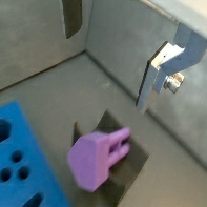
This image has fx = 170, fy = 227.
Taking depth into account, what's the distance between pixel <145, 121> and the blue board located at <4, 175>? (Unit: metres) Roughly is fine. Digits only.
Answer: 0.33
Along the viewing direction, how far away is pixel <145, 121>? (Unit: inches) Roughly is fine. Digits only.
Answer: 18
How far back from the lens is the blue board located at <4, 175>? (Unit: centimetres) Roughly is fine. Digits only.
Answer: 26
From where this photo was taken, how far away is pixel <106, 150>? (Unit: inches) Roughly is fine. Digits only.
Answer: 10
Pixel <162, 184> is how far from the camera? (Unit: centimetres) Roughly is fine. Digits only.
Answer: 36
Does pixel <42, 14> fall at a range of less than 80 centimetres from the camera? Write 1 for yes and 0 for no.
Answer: 1
